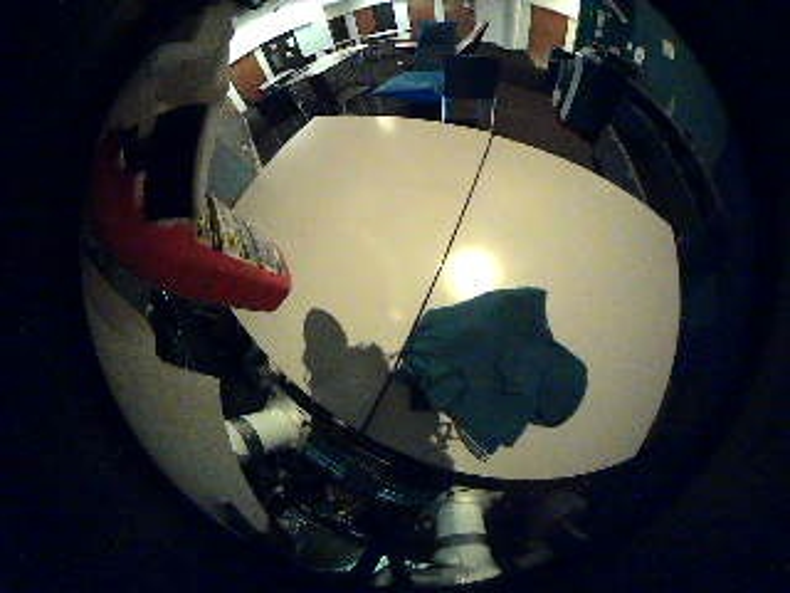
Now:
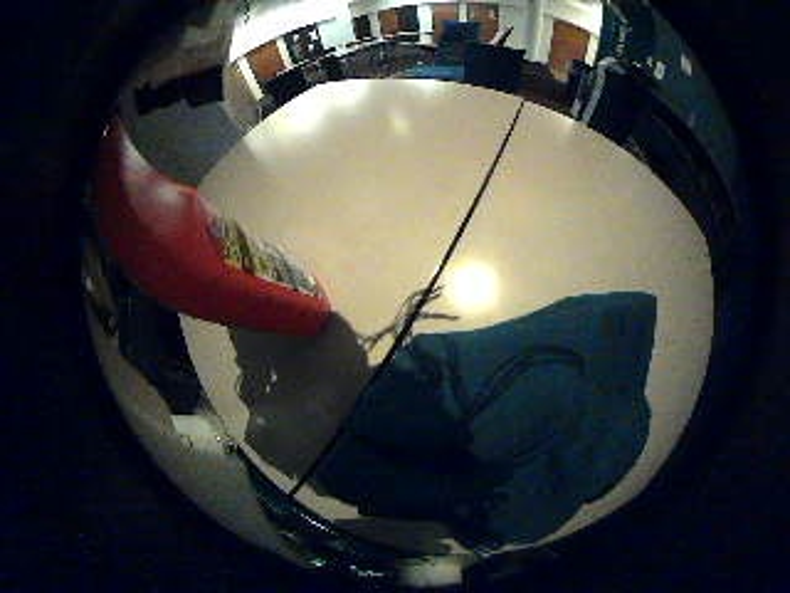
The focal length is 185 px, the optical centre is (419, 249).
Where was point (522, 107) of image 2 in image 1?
[490, 143]
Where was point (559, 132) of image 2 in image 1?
[516, 167]
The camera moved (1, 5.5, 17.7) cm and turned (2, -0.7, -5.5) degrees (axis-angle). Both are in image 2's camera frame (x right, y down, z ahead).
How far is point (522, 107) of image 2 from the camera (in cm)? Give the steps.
In image 1: (490, 143)
Lens distortion: too large to triangulate
Depth by eye ≈ 32.5 cm
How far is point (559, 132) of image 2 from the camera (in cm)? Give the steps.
In image 1: (516, 167)
Lens distortion: too large to triangulate
Depth by eye ≈ 27.7 cm
